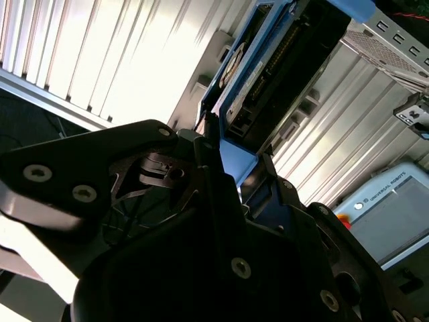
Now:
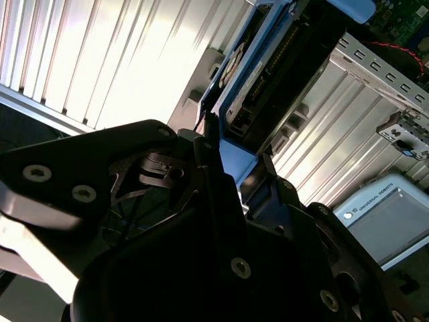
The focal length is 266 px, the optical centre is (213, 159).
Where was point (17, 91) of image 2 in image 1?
[19, 77]
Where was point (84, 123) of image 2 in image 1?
[89, 110]
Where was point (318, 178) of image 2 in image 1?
[327, 169]
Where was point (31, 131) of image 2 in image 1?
[33, 126]
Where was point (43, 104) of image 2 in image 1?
[46, 90]
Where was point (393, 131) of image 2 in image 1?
[412, 112]
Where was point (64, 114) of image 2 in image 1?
[68, 101]
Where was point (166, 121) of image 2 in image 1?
[173, 108]
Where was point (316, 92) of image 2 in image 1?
[327, 77]
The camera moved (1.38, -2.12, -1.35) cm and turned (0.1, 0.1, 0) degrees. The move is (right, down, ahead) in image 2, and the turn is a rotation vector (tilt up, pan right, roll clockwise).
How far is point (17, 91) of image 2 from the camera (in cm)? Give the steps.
Match in image 1: (19, 77)
Lens distortion: small
Without the rotation = (19, 77) rotated by (-0.1, -0.1, 0) degrees = (18, 77)
Shift in y = 77 - 91 = -14 px
Pixels from centre = 77 - 159 = -82 px
Depth = (focal length · move down - pixels from centre · move ahead) / shift = (266 · (-2.12) - (-82) · (-1.35)) / (-14) = (-563.92 - 110.7) / (-14) = -674.62 / (-14) = 48.2 cm
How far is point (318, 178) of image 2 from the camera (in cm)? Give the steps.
Match in image 1: (327, 169)
Lens distortion: small
Without the rotation = (327, 169) rotated by (-0.1, -0.1, 0) degrees = (326, 169)
Shift in y = 169 - 178 = -9 px, too small to triangulate
Depth ≈ 54.4 cm
